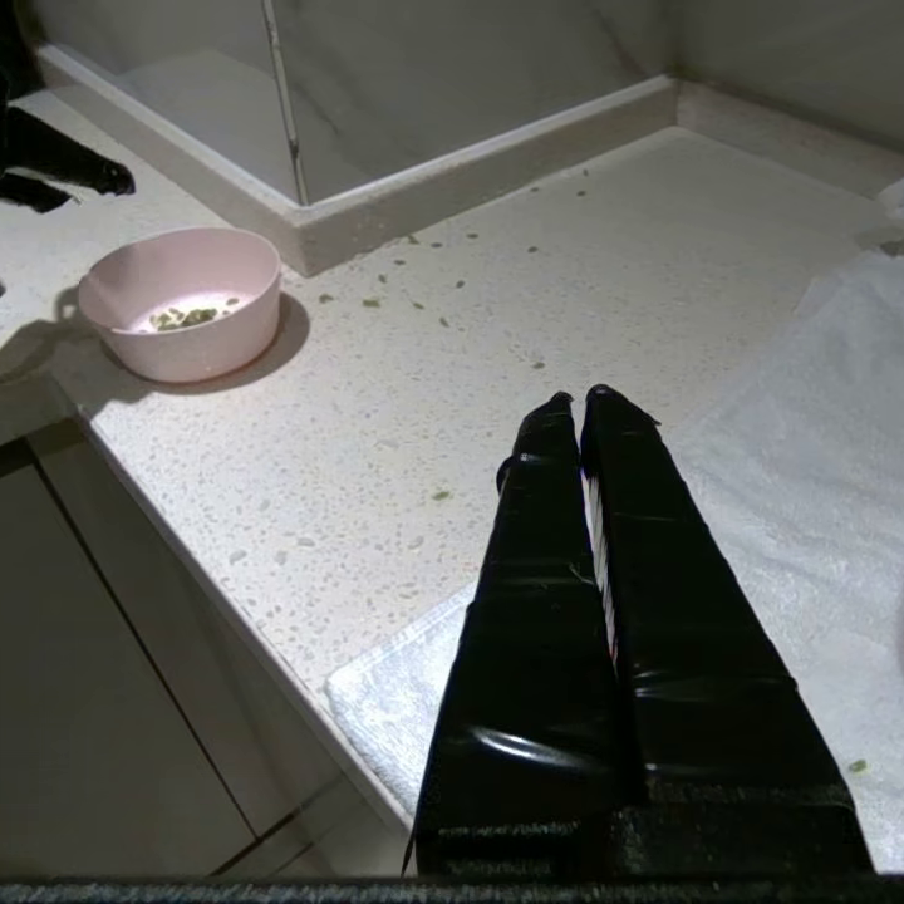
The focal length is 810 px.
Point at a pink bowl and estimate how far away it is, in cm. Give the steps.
Location: (172, 268)
Edges: (83, 314), (279, 297)
Apparent size = √((279 - 83)² + (314 - 297)²) = 197 px
True size ≈ 12.0 cm
Depth = focal length × true size / apparent size = 810 × 12.0 / 197 = 49.3 cm
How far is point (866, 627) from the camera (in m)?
0.360
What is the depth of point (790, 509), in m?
0.413
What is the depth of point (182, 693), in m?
0.773
